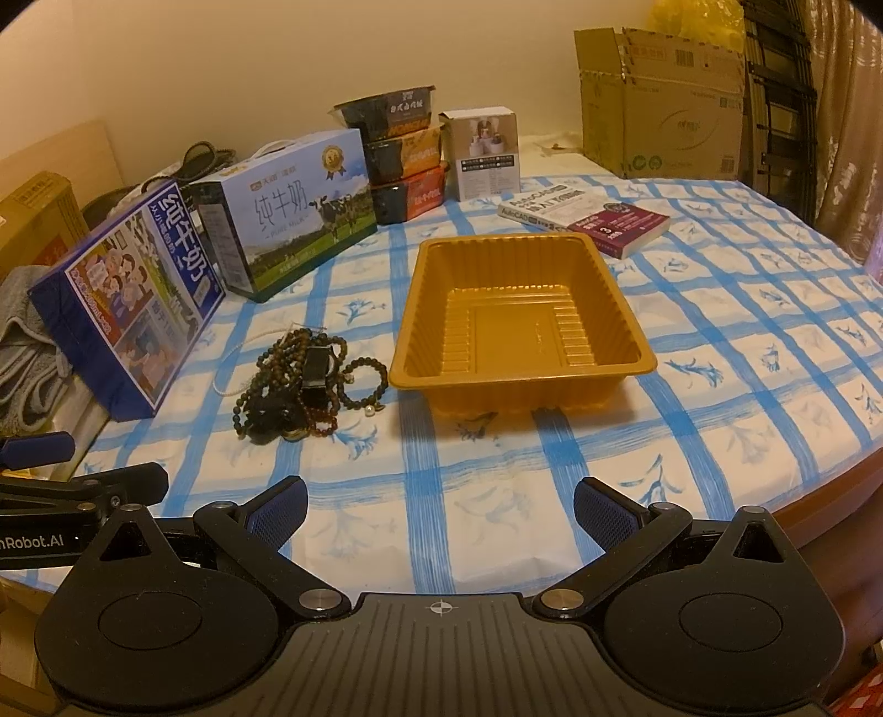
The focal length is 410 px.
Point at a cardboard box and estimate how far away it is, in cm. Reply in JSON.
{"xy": [277, 215], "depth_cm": 54.3}
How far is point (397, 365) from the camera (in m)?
0.336
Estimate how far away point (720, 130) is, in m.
0.749
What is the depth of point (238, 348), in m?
0.502
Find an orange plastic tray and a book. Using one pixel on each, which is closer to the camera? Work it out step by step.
Orange plastic tray: pixel (513, 322), depth ≈ 46.3 cm
Book: pixel (621, 228), depth ≈ 59.1 cm
Compare the depths: 46.3 < 59.1
Closer: orange plastic tray
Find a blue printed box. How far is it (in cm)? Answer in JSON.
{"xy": [127, 304], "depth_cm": 38.9}
